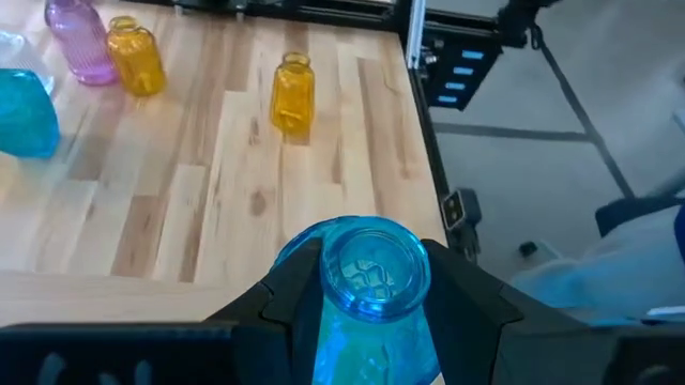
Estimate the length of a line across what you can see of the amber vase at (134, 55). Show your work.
Actual size: about 5.8 cm
Edges: (114, 62), (156, 48)
Apparent size = sqrt((156 - 114)^2 + (62 - 48)^2) = 44 px
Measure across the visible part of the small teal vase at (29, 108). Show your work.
Actual size: about 9.9 cm
Edges: (29, 71), (29, 156)
Apparent size = 156 - 71 = 85 px
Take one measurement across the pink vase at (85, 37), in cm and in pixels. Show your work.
Actual size: about 6.2 cm
Edges: (62, 50), (104, 28)
Apparent size = sqrt((104 - 62)^2 + (50 - 28)^2) = 47 px
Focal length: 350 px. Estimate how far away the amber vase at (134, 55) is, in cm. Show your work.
Distance from the camera = focal length * actual size / apparent size = 350 * 5.8 / 44 = 46.1 cm
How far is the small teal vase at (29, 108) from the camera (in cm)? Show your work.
Distance from the camera = focal length * actual size / apparent size = 350 * 9.9 / 85 = 40.8 cm
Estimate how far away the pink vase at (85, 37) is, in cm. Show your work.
Distance from the camera = focal length * actual size / apparent size = 350 * 6.2 / 47 = 46.2 cm
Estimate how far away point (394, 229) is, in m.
0.098
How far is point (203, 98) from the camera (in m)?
0.524
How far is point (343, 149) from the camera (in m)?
0.520
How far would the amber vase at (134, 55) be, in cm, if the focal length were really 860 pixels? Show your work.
Distance from the camera = focal length * actual size / apparent size = 860 * 5.8 / 44 = 113.4 cm
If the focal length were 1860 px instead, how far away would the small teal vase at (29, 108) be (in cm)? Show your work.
Distance from the camera = focal length * actual size / apparent size = 1860 * 9.9 / 85 = 216.6 cm
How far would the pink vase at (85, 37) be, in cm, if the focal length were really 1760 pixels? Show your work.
Distance from the camera = focal length * actual size / apparent size = 1760 * 6.2 / 47 = 232.2 cm
